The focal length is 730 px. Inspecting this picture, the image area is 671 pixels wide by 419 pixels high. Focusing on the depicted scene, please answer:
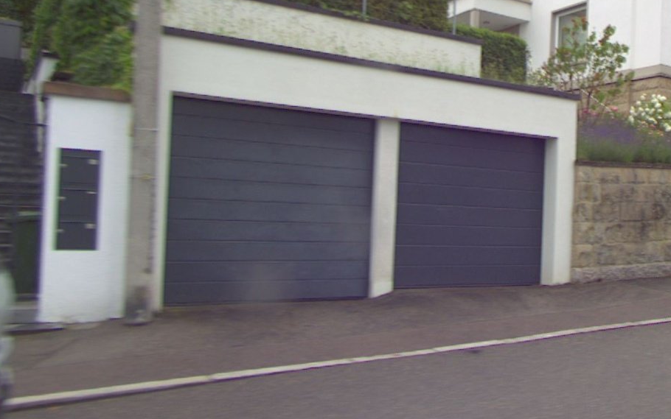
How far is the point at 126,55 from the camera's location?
8445 mm

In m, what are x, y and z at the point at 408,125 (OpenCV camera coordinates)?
(1.04, -1.14, 10.27)

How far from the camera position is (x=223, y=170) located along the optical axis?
364 inches

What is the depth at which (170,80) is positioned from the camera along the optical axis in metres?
8.63

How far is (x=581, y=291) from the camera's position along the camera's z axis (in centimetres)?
980

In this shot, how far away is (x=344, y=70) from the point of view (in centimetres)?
947

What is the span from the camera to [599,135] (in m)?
11.5

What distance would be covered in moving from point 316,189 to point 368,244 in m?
1.00

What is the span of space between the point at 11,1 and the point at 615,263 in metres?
27.9

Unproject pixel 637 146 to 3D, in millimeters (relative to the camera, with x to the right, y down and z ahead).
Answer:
(5136, -1044, 11733)

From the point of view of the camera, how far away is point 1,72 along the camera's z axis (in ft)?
87.1

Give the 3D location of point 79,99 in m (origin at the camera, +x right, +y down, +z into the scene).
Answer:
(-2.64, -1.13, 8.27)

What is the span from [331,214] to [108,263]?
2.77 meters

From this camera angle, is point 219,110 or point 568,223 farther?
point 568,223

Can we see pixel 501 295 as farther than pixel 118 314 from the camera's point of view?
Yes

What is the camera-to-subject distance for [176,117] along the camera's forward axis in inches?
353

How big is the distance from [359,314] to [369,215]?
1930mm

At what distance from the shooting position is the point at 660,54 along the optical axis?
18441 mm

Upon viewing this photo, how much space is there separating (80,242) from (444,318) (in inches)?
155

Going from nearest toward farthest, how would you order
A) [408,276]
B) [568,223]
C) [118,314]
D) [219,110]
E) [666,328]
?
[666,328] < [118,314] < [219,110] < [408,276] < [568,223]

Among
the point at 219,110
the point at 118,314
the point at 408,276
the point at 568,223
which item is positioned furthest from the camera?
the point at 568,223

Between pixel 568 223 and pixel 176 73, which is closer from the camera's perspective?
pixel 176 73

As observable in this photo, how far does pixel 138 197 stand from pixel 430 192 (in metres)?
4.10
